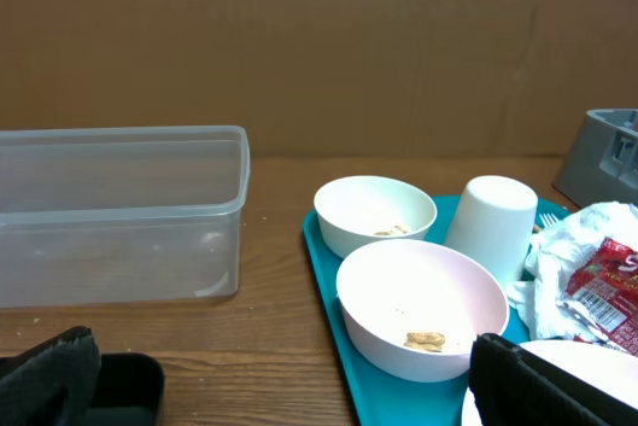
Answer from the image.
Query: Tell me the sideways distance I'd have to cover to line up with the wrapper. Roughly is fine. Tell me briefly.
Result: Roughly 239 millimeters to the right for the wrapper.
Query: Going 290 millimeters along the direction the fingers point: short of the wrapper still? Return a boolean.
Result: false
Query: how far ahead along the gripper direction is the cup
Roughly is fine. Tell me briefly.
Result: It's 201 millimeters.
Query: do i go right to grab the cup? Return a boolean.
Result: true
